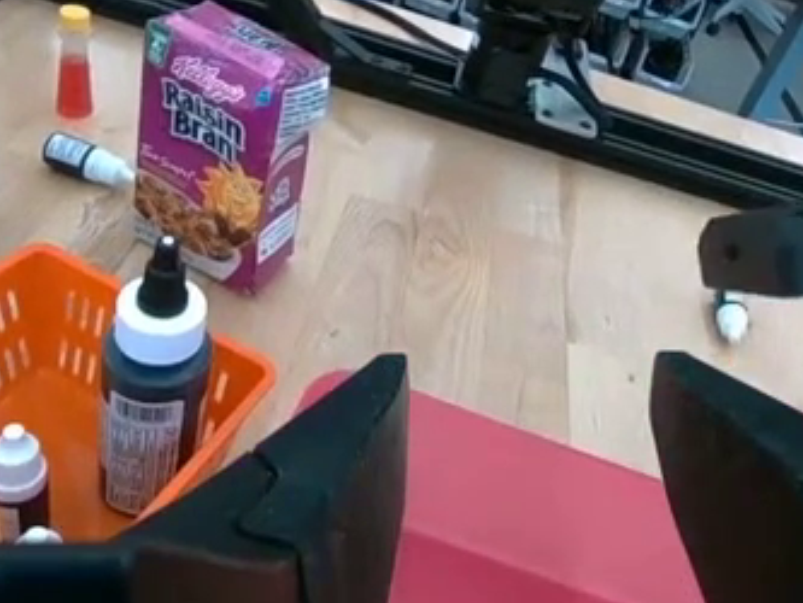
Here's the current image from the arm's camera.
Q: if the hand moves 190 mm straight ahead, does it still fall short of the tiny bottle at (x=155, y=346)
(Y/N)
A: N
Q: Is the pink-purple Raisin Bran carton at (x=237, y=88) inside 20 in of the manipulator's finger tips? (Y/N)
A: Y
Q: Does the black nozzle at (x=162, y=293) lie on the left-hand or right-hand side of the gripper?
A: left
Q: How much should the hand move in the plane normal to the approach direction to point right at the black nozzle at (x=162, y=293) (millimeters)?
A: 99 mm left, 39 mm down
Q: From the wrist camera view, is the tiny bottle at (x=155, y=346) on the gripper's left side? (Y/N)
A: Y
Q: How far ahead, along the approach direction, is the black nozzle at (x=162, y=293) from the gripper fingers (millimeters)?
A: 119 mm
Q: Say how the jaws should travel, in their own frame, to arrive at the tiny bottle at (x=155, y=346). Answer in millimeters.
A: 102 mm left, 55 mm down, 116 mm forward
